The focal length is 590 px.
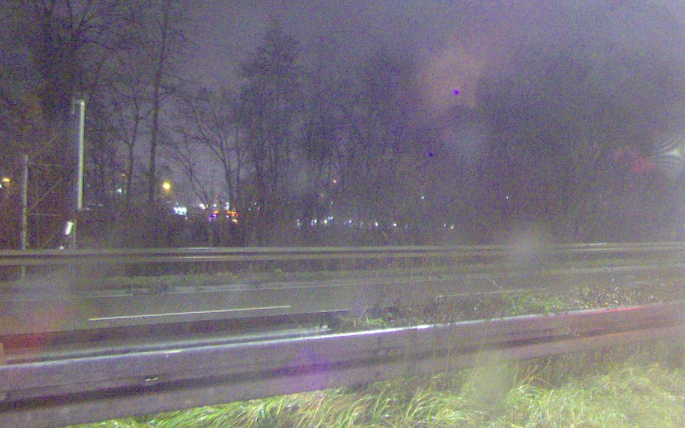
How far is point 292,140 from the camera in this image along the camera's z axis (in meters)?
40.6

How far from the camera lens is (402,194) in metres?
21.2

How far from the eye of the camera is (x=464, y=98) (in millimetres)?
56458

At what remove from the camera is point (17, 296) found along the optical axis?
448 inches

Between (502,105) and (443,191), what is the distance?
35.0m

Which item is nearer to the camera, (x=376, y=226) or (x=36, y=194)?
(x=36, y=194)

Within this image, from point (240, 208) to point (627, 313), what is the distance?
14.9m

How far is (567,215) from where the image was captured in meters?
25.8

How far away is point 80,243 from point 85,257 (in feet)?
2.92

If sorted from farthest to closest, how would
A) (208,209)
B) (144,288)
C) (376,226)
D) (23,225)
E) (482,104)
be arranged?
(482,104)
(376,226)
(208,209)
(23,225)
(144,288)

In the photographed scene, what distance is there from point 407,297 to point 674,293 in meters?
2.60

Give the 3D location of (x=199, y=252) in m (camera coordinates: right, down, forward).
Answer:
(-3.17, 0.83, 13.72)

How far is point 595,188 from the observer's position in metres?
25.1

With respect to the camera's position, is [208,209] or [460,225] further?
[460,225]

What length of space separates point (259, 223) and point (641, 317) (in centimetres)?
1412

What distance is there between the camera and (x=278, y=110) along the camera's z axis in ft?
136

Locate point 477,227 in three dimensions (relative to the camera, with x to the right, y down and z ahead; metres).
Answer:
(5.75, 0.53, 24.66)

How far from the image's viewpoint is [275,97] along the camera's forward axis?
41.6 metres

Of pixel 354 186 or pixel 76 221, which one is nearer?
pixel 76 221

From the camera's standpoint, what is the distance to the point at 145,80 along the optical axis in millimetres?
38709

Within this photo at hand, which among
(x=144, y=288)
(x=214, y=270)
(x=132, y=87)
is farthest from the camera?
(x=132, y=87)

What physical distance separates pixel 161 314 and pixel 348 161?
15582mm

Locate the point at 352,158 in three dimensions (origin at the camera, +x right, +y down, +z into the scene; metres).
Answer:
(0.43, -2.14, 23.58)
